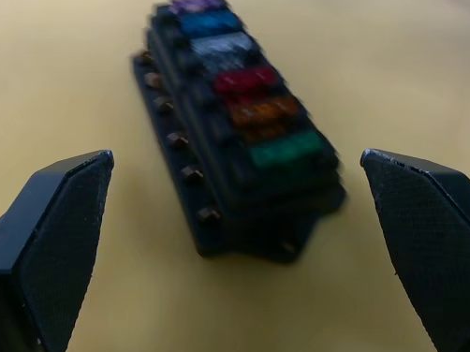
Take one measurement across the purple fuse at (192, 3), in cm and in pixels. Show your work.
True size ~ 2.4 cm
Edge pixels: (170, 6), (224, 0)
Size in the image = sqrt((224 - 170)**2 + (6 - 0)**2) = 54 px
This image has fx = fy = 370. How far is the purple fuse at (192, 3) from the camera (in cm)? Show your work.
Distance = focal length * true size / size in the image = 370 * 2.4 / 54 = 16.4 cm
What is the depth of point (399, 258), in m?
0.086
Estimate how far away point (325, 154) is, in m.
0.108
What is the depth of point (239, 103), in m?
0.118
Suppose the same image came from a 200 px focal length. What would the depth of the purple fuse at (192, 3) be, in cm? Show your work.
Distance = focal length * true size / size in the image = 200 * 2.4 / 54 = 8.9 cm
